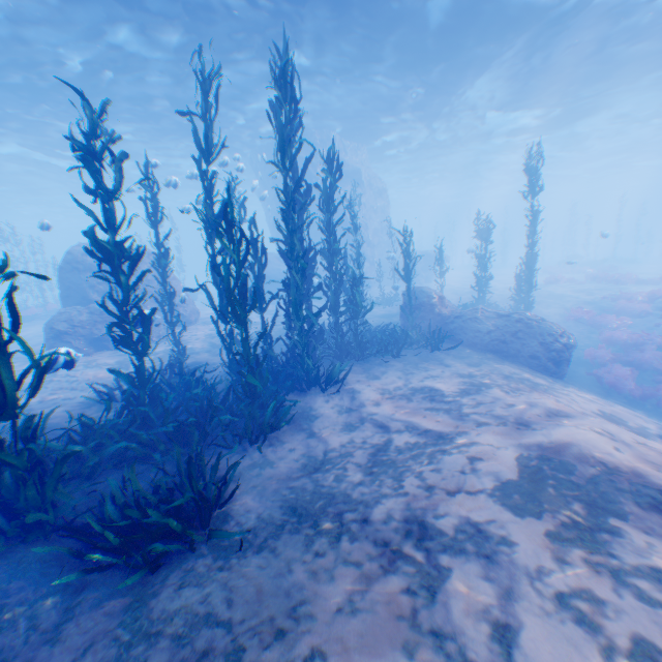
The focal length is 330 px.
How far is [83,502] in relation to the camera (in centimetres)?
498

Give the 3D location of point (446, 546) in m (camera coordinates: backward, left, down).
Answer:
(-3.03, -1.05, 1.97)

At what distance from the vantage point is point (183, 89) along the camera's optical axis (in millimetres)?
18172

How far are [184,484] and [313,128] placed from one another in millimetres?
26691

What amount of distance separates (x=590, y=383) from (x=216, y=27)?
66.3 feet

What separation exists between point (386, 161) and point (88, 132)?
35412 millimetres

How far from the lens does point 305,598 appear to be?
9.29 feet

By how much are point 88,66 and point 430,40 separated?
16.1 meters

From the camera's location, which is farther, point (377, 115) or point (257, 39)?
point (377, 115)

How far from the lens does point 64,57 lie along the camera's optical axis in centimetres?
1477

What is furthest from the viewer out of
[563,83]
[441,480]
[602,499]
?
[563,83]

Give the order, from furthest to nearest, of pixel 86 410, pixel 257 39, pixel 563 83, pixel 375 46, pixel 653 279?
1. pixel 653 279
2. pixel 563 83
3. pixel 375 46
4. pixel 257 39
5. pixel 86 410

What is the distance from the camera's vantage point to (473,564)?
278 centimetres

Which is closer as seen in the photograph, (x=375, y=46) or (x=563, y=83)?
(x=375, y=46)

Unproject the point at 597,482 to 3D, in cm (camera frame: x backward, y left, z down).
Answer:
(-338, -272, 155)

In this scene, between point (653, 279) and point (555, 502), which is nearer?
point (555, 502)

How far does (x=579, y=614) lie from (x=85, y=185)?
867cm

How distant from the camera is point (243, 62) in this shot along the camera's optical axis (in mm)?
16047

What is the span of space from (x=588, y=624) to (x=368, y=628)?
58.2 inches

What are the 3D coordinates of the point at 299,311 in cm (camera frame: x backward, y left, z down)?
(-802, 76, -46)

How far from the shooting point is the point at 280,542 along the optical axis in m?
3.70

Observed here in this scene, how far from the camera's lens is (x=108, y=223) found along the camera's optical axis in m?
5.77

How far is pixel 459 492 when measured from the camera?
3680 mm
